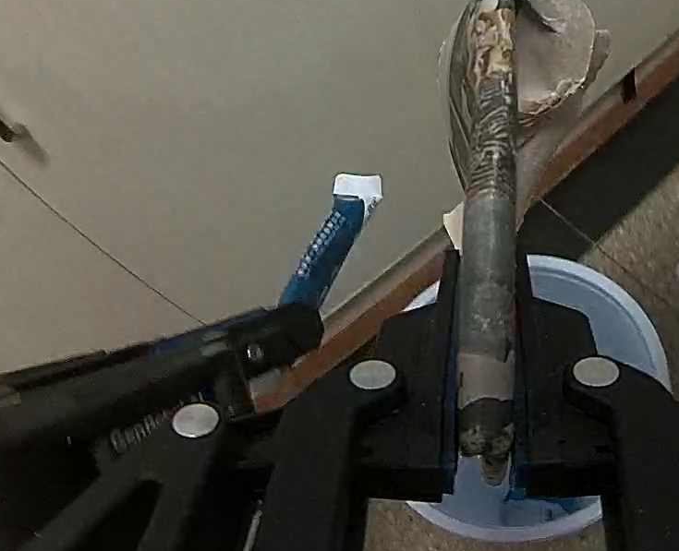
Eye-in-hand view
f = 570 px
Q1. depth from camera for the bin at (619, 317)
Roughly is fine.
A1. 0.43 m

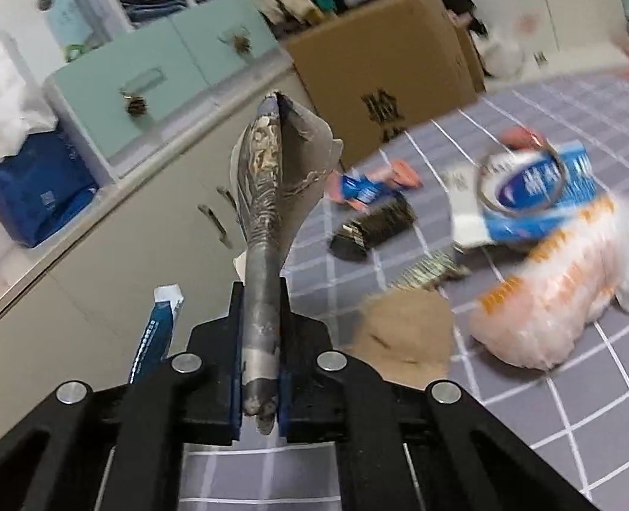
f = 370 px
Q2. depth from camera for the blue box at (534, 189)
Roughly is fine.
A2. 0.23 m

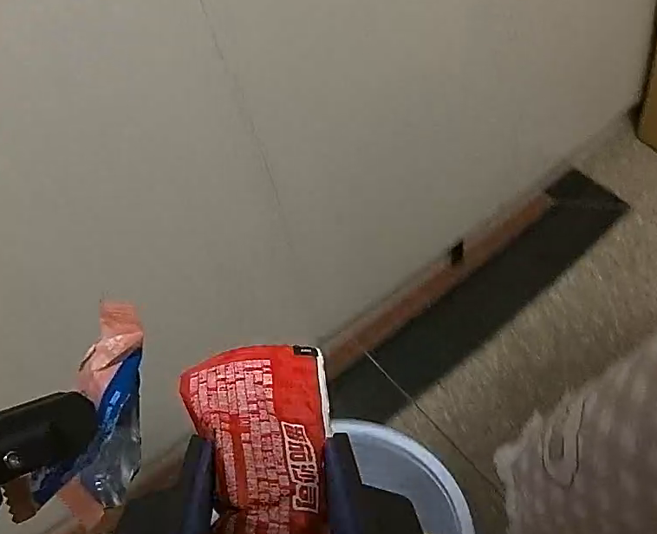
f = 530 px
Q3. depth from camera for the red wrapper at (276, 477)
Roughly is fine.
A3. 0.11 m

